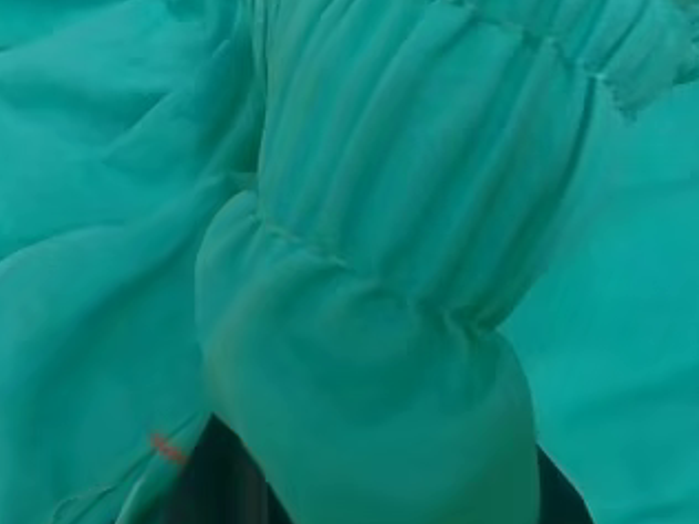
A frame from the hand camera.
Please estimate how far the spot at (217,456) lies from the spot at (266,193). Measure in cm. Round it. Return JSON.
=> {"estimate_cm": 2}
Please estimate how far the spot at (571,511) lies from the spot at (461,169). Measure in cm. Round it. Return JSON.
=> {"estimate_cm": 3}
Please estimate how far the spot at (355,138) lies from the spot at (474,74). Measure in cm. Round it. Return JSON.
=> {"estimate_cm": 1}
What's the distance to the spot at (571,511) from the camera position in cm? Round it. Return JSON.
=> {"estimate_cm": 7}
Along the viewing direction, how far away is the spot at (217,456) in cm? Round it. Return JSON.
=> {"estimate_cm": 7}
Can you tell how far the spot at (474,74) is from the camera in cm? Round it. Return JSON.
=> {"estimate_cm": 6}
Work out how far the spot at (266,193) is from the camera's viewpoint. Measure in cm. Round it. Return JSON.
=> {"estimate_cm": 7}
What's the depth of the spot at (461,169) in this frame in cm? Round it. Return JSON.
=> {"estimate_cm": 6}
